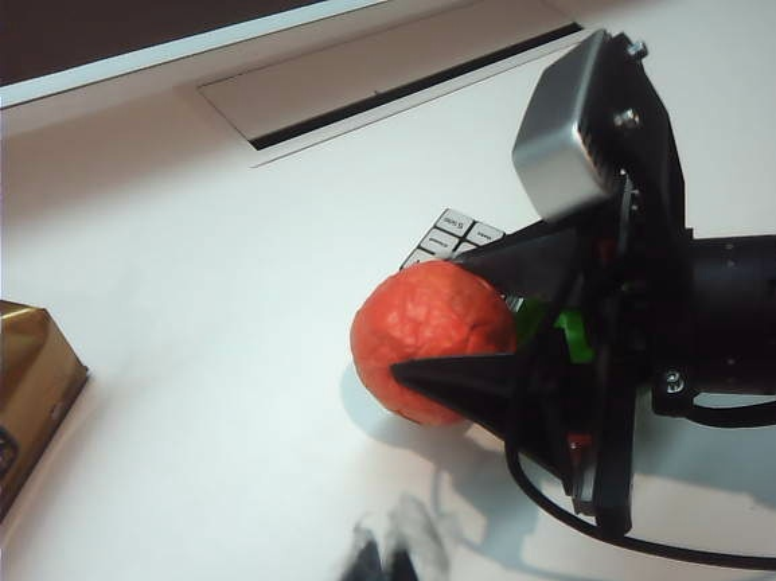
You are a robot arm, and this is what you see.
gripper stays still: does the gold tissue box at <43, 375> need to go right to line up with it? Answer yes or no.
yes
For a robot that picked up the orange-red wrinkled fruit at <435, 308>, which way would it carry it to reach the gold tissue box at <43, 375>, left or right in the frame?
left
